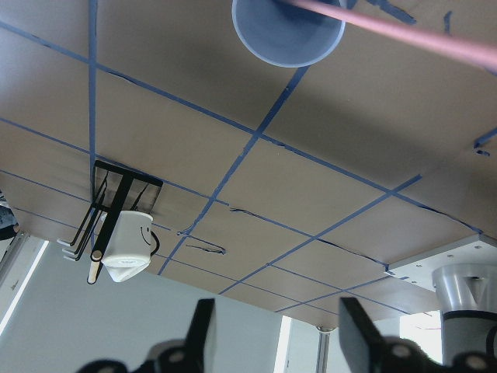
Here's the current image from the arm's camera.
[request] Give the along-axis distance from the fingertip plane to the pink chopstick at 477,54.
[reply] 91 mm or so.
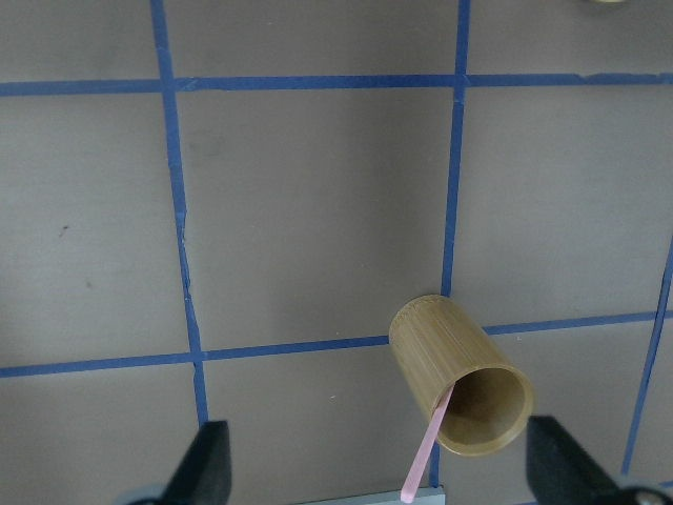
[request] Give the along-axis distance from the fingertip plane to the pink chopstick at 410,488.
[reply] 107 mm or so.
